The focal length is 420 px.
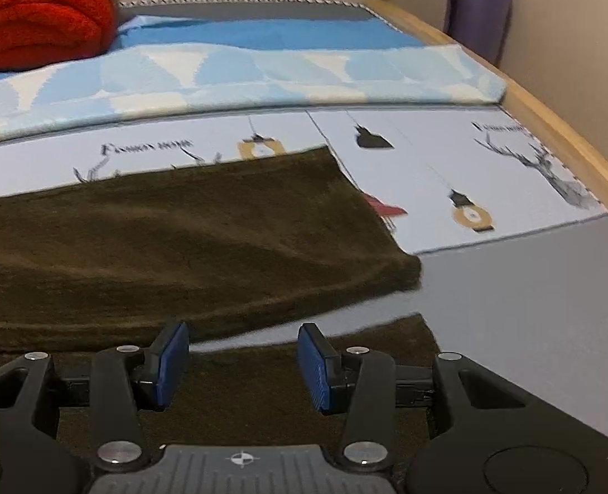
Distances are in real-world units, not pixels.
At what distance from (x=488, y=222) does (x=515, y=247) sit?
4.7cm

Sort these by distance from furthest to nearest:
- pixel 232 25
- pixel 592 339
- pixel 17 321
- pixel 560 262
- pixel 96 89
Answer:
pixel 232 25, pixel 96 89, pixel 560 262, pixel 592 339, pixel 17 321

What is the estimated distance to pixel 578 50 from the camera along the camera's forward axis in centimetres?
89.3

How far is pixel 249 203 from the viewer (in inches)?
17.36

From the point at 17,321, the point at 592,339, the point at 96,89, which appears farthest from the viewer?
the point at 96,89

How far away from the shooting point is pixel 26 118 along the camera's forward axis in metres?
0.536

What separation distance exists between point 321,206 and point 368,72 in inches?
17.92

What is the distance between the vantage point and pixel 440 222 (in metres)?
0.470

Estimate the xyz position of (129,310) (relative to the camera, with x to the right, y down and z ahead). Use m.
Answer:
(-0.143, 0.053, 0.321)

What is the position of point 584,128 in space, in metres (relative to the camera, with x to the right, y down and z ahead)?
(0.809, -0.317, 0.954)

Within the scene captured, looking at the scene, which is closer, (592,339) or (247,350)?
(247,350)

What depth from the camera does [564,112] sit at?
1008 mm

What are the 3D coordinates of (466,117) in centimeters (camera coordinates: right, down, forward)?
(30.2, -22.9, 69.5)

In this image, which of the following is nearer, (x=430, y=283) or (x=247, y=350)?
(x=247, y=350)

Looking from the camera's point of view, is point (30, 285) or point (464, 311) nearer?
point (30, 285)

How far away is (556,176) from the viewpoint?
0.593 meters

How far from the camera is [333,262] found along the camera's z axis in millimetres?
393

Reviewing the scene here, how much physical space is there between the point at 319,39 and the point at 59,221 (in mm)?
769

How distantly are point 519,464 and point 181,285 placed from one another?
12.81 inches

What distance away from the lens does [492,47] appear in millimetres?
1151

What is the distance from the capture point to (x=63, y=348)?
279mm

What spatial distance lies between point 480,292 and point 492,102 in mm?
528

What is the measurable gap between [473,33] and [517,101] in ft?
1.856
